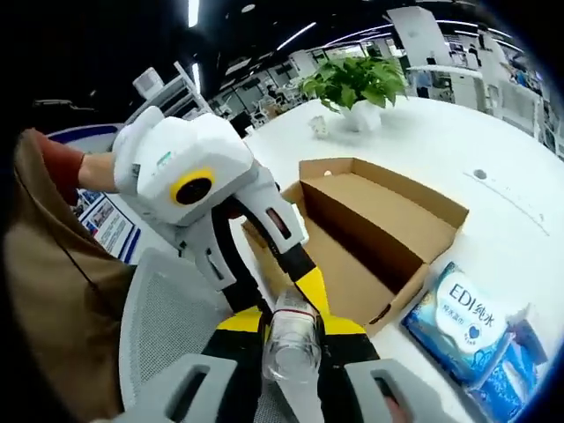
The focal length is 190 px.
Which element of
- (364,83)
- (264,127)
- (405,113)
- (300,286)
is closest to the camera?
(300,286)

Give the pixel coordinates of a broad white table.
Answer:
(458,167)

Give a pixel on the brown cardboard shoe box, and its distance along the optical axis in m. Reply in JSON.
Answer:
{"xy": [374, 233], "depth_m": 0.231}

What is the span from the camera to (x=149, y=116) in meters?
0.077

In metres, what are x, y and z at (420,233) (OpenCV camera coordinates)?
(0.175, 0.007, 0.206)

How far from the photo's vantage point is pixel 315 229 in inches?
15.12

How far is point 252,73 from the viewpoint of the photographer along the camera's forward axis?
4.227 metres

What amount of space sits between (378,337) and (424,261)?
0.406 feet

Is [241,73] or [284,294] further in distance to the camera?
[241,73]

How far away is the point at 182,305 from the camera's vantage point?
0.909ft

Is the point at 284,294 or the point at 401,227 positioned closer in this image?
the point at 284,294

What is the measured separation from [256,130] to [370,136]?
1153 mm

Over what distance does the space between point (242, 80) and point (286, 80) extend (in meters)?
1.421

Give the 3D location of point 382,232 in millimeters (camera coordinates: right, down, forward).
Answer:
(115, 6, 214)

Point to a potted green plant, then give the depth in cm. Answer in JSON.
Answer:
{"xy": [357, 84], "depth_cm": 43.3}

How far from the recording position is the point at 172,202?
0.090 meters

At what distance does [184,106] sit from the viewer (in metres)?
2.429

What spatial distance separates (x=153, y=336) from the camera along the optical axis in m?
0.194

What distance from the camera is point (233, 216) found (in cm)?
17.3

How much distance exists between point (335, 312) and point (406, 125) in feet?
2.194
